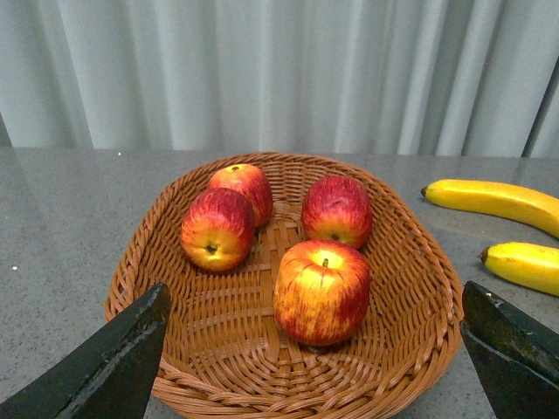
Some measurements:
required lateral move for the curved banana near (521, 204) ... right
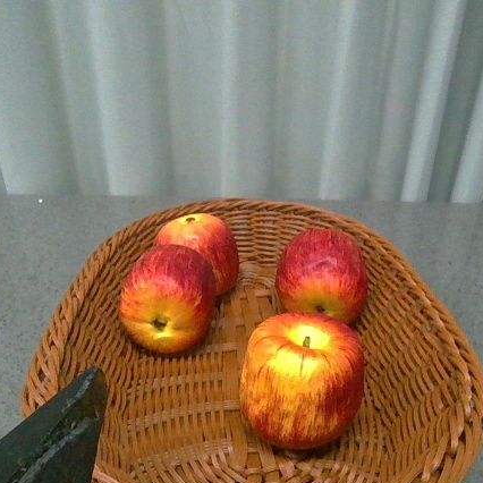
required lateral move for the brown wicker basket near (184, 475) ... left
